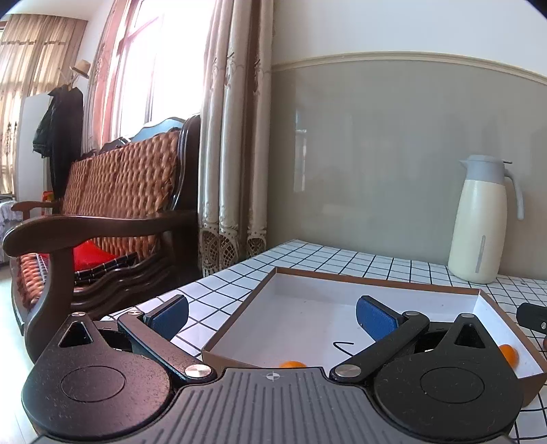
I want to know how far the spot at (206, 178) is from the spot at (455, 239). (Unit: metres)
Best guess: 0.652 m.
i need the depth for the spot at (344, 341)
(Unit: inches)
Maybe 10.5 in.
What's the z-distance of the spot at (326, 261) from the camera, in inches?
About 21.9 in.
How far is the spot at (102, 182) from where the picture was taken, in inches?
42.4 in, roughly.
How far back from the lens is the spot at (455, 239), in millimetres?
The depth is 458 mm.
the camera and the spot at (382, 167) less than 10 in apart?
No.
